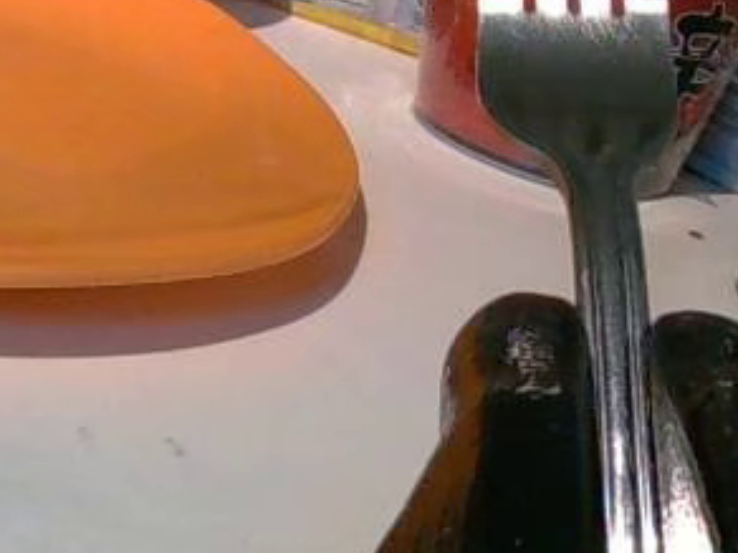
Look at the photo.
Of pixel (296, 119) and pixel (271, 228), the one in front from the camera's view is pixel (271, 228).
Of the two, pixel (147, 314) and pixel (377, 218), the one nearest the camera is pixel (147, 314).
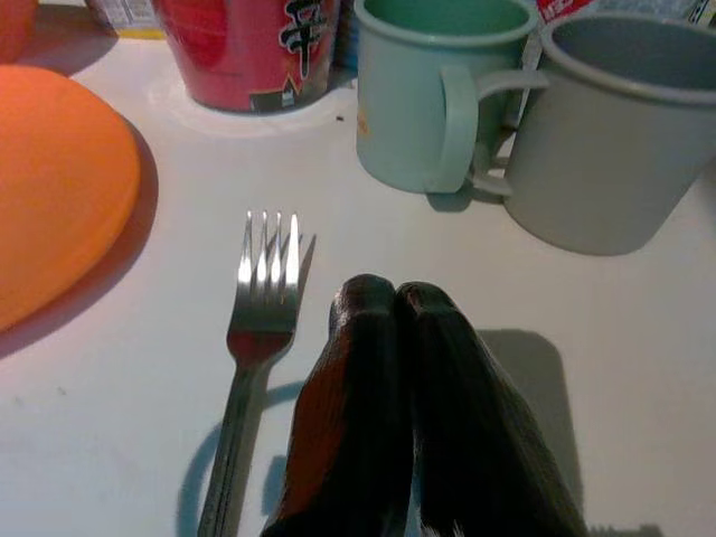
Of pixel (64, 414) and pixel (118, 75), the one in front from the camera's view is pixel (64, 414).
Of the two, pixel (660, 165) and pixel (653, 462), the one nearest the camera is pixel (653, 462).
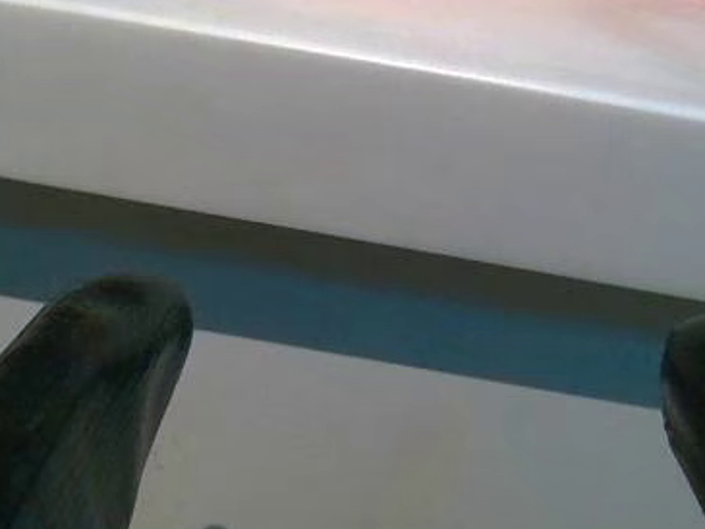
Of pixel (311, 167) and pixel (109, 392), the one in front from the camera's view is pixel (109, 392).
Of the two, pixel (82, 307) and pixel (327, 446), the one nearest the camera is pixel (82, 307).
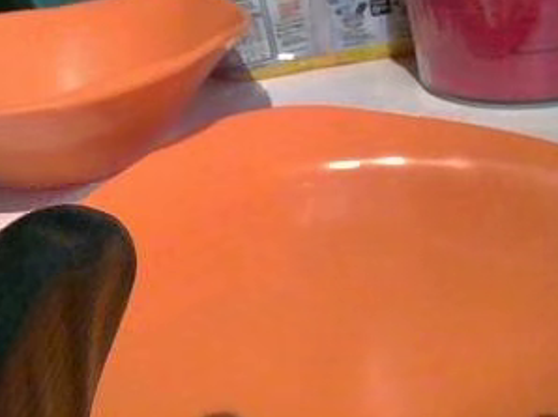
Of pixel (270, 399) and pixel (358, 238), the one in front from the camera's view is pixel (270, 399).
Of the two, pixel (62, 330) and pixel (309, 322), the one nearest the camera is pixel (62, 330).
